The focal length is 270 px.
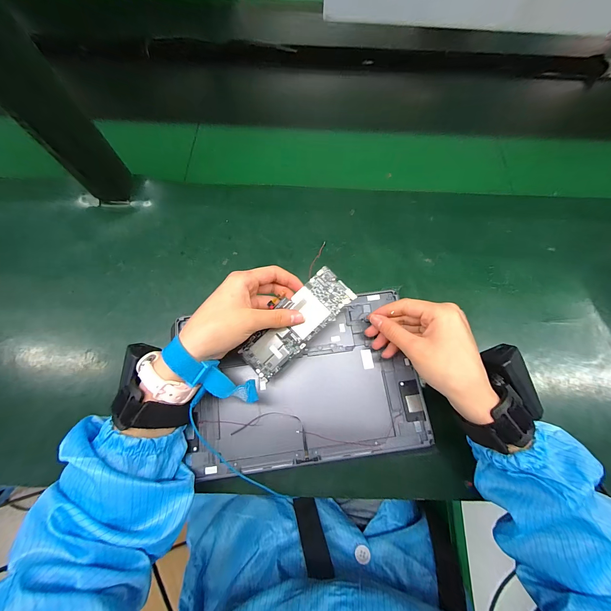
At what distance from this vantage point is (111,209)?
38.4 centimetres

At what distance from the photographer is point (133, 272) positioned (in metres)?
0.358

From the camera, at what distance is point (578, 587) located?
0.671 feet

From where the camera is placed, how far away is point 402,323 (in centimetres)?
27.5

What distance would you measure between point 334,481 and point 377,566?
15.3 cm

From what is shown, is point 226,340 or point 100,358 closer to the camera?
point 226,340

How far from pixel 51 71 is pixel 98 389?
13.07 inches

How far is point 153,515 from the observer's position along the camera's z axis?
0.223 m

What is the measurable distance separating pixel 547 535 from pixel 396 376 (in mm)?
168

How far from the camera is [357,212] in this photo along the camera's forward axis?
1.248ft

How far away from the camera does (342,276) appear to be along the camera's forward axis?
351 millimetres

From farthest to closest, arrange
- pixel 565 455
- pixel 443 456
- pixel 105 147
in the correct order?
pixel 105 147
pixel 443 456
pixel 565 455

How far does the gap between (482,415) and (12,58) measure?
504 millimetres

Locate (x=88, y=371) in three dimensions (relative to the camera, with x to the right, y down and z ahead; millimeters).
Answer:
(-254, 78, 311)

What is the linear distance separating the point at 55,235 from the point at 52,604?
408mm

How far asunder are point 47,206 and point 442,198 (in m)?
0.569

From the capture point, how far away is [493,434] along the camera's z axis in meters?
0.209

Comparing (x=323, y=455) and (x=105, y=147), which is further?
(x=105, y=147)

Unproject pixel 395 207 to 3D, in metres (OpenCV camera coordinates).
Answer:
(0.129, -0.141, 0.381)

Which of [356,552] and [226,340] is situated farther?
[356,552]

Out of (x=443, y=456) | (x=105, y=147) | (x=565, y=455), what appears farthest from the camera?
(x=105, y=147)

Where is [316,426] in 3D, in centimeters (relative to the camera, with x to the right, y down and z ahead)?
(1.2, 12.6, 27.6)

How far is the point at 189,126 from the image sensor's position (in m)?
0.445
